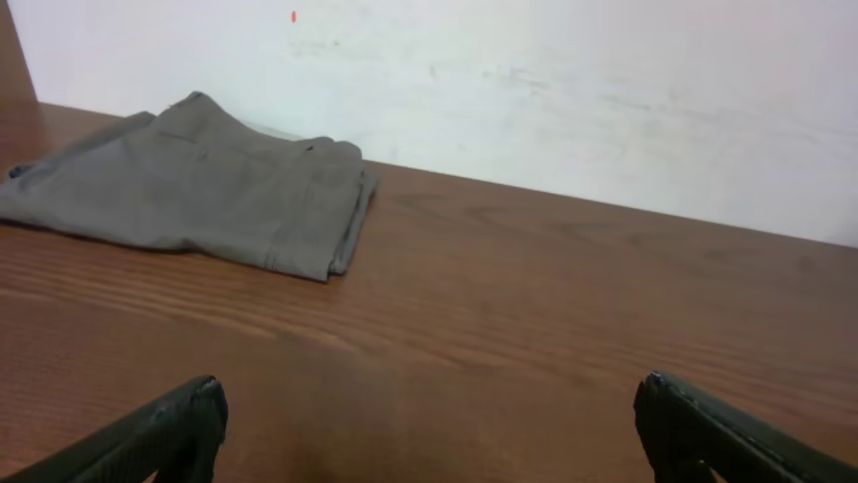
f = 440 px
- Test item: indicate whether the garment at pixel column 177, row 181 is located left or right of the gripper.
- left
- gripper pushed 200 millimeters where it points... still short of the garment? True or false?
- true
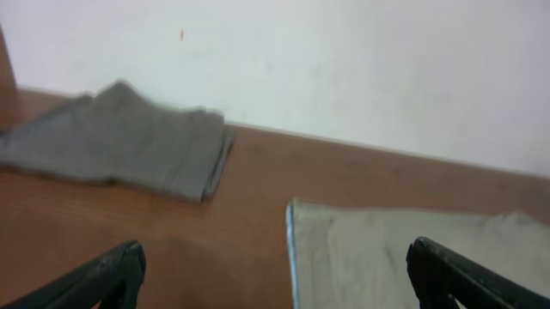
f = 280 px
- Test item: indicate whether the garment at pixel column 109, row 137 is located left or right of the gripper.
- left
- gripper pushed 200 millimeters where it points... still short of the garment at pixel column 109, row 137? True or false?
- true
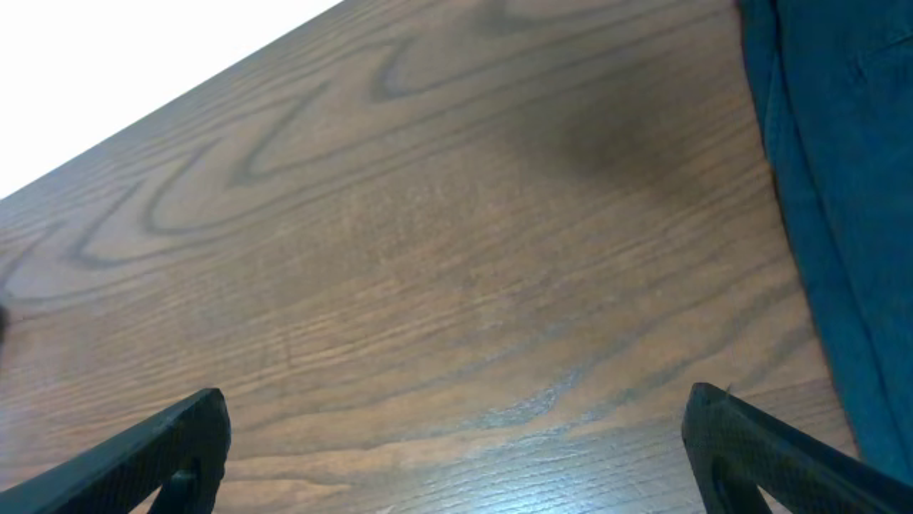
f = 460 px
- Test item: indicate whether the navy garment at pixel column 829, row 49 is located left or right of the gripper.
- right
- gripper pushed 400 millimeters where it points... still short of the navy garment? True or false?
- false
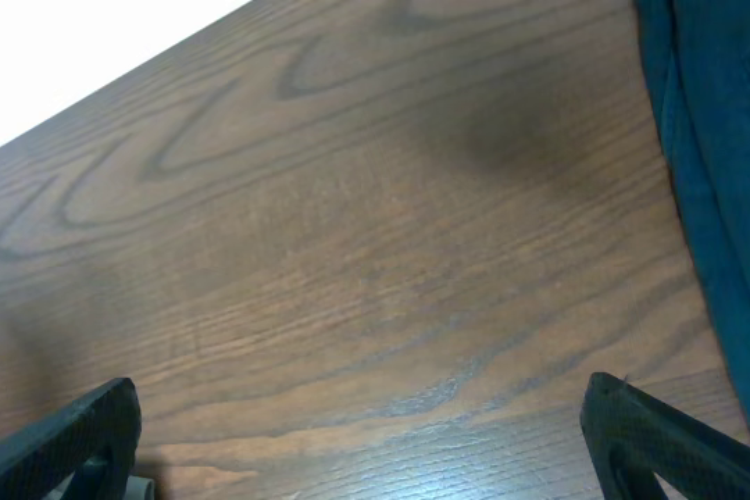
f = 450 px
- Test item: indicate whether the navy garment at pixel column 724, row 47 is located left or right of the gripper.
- right
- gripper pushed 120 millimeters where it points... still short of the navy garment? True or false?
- true
